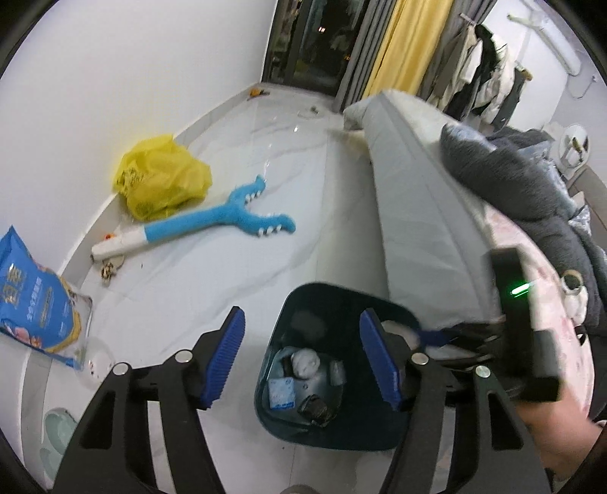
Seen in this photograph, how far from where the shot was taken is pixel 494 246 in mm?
233

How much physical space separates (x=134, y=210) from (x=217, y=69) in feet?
3.06

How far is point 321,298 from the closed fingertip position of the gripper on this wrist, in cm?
21.7

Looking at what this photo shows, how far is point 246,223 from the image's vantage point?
695 mm

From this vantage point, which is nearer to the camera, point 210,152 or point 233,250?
point 233,250

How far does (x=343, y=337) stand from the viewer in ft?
1.46

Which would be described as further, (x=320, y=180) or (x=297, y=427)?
(x=320, y=180)

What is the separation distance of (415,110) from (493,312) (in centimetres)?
75.0

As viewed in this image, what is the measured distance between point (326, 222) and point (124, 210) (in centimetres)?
70.7

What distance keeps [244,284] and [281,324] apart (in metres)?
0.32

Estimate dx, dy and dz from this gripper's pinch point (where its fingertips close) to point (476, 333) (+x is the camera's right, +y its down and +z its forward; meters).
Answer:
(0.159, 0.039, 0.029)

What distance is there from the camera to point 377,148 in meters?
0.75

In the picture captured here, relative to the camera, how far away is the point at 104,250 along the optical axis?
47.0 cm

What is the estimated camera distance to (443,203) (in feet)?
1.19

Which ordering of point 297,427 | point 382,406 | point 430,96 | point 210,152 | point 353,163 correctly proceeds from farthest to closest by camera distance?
point 430,96, point 353,163, point 210,152, point 297,427, point 382,406

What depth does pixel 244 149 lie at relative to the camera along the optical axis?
1.01m

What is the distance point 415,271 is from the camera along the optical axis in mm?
382

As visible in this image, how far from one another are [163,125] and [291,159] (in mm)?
597

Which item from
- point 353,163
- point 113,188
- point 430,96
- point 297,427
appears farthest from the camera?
point 430,96

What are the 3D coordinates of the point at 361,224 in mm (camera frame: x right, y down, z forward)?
(219, -102, 843)

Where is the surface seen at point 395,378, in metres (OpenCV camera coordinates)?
(0.032, 0.042, 0.066)

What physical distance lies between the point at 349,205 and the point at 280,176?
30.7 cm

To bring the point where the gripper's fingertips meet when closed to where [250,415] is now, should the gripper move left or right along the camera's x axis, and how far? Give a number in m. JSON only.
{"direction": "left", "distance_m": 0.110}

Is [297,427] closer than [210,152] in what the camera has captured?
Yes

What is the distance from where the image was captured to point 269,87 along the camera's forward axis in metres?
1.70

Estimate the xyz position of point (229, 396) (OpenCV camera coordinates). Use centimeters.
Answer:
(-15.9, 31.5, 42.2)

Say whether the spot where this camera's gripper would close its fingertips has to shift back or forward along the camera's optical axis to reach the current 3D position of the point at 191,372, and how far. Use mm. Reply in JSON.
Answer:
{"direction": "back", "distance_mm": 64}
